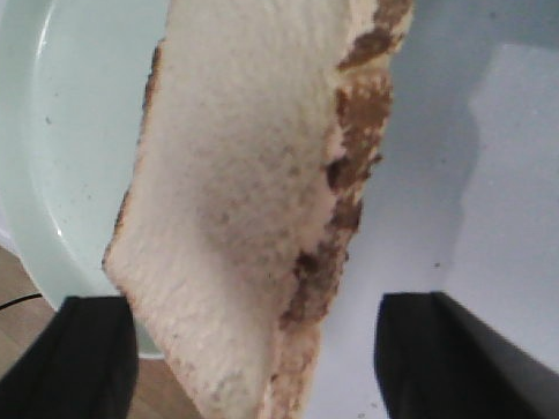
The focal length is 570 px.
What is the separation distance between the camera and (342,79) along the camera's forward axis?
13.2 cm

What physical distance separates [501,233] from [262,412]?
0.08 m

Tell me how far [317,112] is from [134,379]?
72 millimetres

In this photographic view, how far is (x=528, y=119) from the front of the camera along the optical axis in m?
0.16

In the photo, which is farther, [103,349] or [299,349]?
[299,349]

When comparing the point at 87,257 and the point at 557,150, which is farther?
the point at 87,257

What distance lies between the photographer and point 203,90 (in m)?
0.17

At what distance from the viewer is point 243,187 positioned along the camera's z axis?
0.512 ft

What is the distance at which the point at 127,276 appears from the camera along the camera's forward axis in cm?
20.6

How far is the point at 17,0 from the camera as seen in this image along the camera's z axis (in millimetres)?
249

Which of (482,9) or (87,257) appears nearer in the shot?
(482,9)

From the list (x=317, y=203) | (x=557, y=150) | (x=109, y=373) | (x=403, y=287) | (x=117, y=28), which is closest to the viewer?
(x=109, y=373)

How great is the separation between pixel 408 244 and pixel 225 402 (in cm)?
7.2

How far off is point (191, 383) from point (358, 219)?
2.83 inches

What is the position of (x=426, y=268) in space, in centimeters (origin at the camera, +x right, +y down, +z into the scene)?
(4.5, 1.8, 17.8)

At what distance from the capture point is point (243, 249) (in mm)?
155

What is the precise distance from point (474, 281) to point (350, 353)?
0.05 m

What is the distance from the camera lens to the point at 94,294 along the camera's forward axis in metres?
0.25

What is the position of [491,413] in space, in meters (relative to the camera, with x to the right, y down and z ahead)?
(0.030, 0.029, 0.084)

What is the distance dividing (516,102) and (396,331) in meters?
0.09

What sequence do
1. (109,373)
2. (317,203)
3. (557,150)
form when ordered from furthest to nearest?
(557,150) > (317,203) > (109,373)

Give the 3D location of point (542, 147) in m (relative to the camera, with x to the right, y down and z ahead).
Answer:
(0.070, -0.017, 0.159)

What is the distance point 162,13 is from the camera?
222mm
